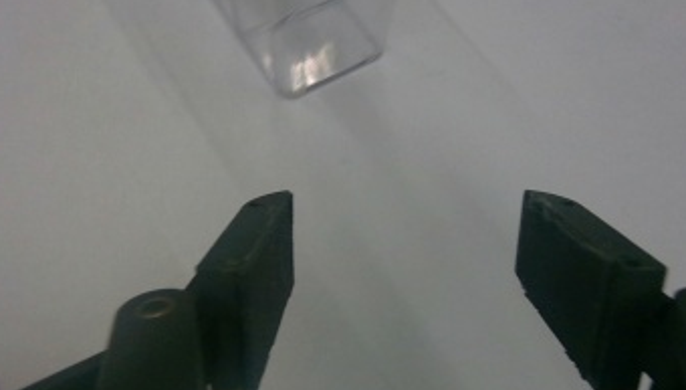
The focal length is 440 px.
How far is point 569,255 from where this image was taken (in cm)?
7.9

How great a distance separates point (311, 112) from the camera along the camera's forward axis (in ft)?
0.67

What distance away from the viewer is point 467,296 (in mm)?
174

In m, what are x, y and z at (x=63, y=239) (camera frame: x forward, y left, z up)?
(0.177, 0.109, -0.017)

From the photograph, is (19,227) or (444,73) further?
(444,73)

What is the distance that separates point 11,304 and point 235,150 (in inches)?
3.93

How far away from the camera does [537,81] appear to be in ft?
0.72

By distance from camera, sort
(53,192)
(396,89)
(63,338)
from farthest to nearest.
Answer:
(396,89)
(53,192)
(63,338)

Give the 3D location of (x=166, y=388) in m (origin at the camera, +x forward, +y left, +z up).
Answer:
(0.052, 0.021, -0.023)

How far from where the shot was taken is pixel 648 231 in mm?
189

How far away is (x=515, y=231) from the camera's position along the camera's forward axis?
0.610 feet

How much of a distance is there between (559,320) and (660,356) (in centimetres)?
2.0

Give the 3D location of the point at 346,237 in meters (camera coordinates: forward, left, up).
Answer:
(0.182, -0.002, -0.018)

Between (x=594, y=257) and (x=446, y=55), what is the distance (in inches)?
6.72

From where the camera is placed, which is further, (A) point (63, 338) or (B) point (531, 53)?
(B) point (531, 53)

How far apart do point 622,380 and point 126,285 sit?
164mm

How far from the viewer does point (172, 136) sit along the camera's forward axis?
0.20 meters

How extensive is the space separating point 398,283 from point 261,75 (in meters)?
0.12

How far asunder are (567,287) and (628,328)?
13 millimetres

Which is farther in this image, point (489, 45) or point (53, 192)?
point (489, 45)

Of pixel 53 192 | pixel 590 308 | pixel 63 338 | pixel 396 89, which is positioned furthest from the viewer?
pixel 396 89

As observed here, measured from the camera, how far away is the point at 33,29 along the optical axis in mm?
215

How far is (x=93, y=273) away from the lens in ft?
0.57
